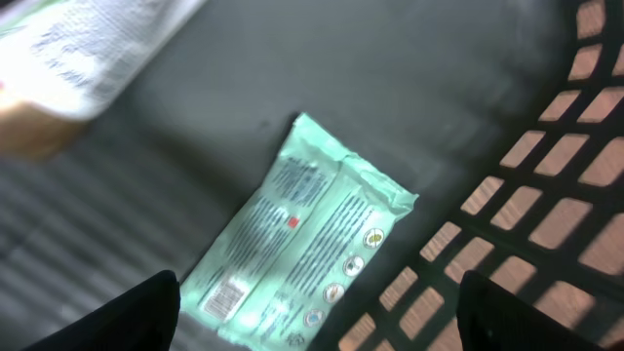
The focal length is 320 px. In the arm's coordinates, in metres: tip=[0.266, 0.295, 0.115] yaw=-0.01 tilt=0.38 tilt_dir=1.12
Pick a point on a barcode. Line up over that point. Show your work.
Barcode: at (224, 301)
Going straight down, the gripper lands at: (286, 219)
Gap right in the picture ≈ -0.036 m
Gap up in the picture ≈ -0.049 m
Picture right, in the arm's axes = (cos(yaw), sin(yaw)) = (cos(-0.01), sin(-0.01)) = (1.000, -0.010)
Picture up, in the arm's axes = (-sin(yaw), cos(yaw)) = (0.010, 1.000)
Move = gap right * picture right + gap up * picture up = -0.036 * (1.000, -0.010) + (-0.049) * (0.010, 1.000) = (-0.036, -0.049) m
Goal = tip + move = (0.266, 0.295) + (-0.036, -0.049) = (0.230, 0.246) m
Distance to move = sqrt((-0.036)^2 + (-0.049)^2) = 0.061 m
Lined up already (within 0.02 m)? 0.061 >= 0.02, so no
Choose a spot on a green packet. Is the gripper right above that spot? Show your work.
Green packet: at (291, 252)
Going straight down, the gripper lands at: (286, 219)
Gap right in the picture ≈ 0.002 m
Gap up in the picture ≈ -0.019 m
Picture right, in the arm's axes = (cos(yaw), sin(yaw)) = (cos(-0.01), sin(-0.01)) = (1.000, -0.010)
Picture up, in the arm's axes = (-sin(yaw), cos(yaw)) = (0.010, 1.000)
Move = gap right * picture right + gap up * picture up = 0.002 * (1.000, -0.010) + (-0.019) * (0.010, 1.000) = (0.002, -0.019) m
Goal = tip + move = (0.266, 0.295) + (0.002, -0.019) = (0.268, 0.276) m
Distance to move = sqrt(0.002^2 + (-0.019)^2) = 0.019 m
Lined up (within 0.02 m)? 0.019 < 0.02, so yes
